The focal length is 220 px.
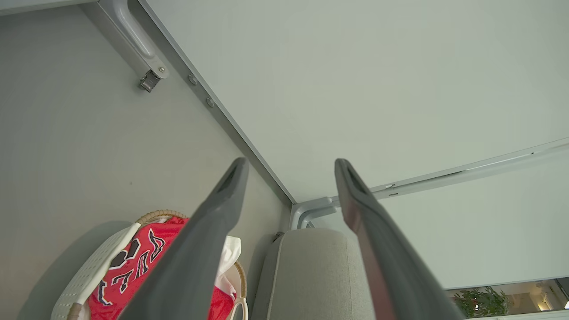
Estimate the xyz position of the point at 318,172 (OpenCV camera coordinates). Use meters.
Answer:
(0.130, 0.076, 0.850)

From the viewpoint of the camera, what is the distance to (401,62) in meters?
0.556

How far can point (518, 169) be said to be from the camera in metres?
0.694

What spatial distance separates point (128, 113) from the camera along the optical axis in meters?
0.513

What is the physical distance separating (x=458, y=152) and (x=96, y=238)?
0.989m

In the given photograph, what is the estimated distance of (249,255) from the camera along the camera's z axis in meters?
0.728

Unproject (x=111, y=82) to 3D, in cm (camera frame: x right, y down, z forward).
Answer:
(-41.1, -16.9, 49.8)

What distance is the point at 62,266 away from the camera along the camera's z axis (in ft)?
1.099

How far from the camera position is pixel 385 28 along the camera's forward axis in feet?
1.687

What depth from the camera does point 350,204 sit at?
8.6cm

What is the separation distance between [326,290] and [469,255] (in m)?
0.966

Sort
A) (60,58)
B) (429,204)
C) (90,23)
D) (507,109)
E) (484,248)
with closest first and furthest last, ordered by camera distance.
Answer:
(60,58) < (90,23) < (507,109) < (429,204) < (484,248)

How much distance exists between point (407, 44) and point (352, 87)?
166mm

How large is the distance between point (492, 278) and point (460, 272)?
0.199 metres

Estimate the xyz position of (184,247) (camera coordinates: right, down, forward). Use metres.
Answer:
(-0.029, 0.027, 0.062)

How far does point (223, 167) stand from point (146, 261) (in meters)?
0.437

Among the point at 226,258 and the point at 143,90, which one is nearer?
the point at 226,258

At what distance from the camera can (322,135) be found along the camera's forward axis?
739 millimetres

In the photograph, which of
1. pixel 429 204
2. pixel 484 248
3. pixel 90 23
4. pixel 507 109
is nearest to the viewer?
pixel 90 23

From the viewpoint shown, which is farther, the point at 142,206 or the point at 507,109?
the point at 507,109

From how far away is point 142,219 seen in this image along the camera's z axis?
0.334m

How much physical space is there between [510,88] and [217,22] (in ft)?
2.599

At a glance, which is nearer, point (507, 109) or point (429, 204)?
point (507, 109)
